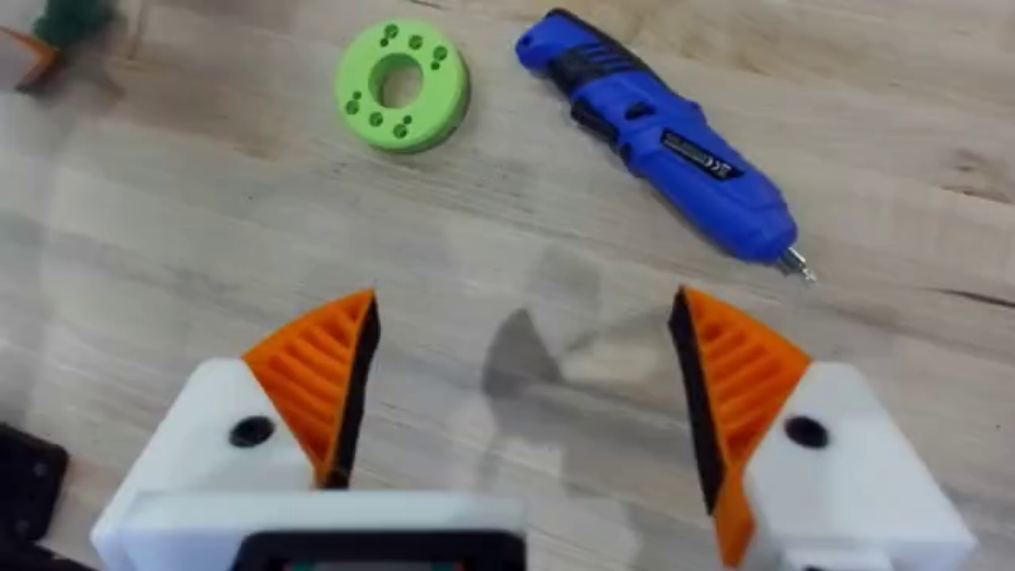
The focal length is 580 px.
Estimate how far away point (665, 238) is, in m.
0.370
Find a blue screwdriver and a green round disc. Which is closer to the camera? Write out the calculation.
Blue screwdriver: at (631, 111), depth ≈ 34.1 cm
Green round disc: at (400, 42), depth ≈ 38.6 cm
Compare the depths: 34.1 < 38.6
Answer: blue screwdriver
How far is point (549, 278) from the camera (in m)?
0.379
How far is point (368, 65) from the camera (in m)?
0.388
